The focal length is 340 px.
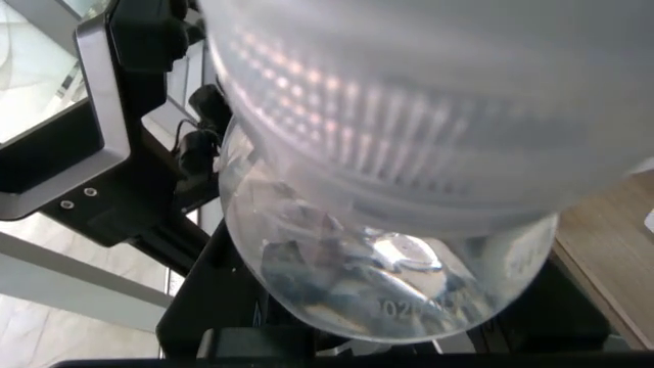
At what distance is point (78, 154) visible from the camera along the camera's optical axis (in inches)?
8.34

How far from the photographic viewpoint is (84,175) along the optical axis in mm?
211

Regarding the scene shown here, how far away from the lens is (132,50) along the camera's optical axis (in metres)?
0.167

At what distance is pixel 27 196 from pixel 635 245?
0.702 meters

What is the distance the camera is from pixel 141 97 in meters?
0.197

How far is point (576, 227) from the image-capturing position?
53.2cm

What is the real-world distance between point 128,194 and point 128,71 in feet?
0.325

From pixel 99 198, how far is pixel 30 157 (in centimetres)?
4.6

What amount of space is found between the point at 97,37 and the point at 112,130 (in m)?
0.055

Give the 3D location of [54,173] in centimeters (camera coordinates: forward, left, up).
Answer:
(21.4, 17.8, 0.5)

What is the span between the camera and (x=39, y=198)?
21.3 cm

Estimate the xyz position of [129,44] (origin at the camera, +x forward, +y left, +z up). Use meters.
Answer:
(0.164, 0.099, 0.068)

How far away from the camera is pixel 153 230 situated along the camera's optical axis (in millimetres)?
270

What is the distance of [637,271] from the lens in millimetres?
467

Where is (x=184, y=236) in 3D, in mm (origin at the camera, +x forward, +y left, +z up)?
(290, 125, -48)

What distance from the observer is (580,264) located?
50.4cm

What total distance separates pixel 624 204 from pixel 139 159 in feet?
2.174
